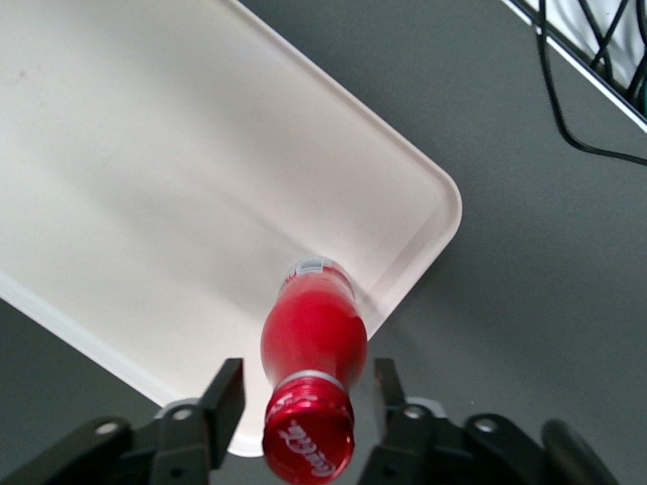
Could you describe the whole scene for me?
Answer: A large, pale tray lies on a dark grey surface, and a red bottle with a red cap is near its edge. Two black gripper fingers reach in from the bottom of the view, one on each side of the bottle. Black cables show in the top right corner against a white area.
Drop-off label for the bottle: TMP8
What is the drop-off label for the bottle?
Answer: TMP8
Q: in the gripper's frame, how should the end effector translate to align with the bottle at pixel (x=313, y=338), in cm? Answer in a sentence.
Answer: In the wrist camera view, aligning the jaws with the bottle at pixel (x=313, y=338) takes a move of 0.4 centimetres to the right and 1.4 centimetres up.
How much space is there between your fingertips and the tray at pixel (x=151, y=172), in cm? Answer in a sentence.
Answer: The Euclidean distance from the gripper fingertips to the tray at pixel (x=151, y=172) is 19.2 centimetres.
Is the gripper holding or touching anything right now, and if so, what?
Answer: Nothing clearly; a red bottle is between its open jaws
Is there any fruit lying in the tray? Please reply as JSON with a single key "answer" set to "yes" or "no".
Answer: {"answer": "no"}
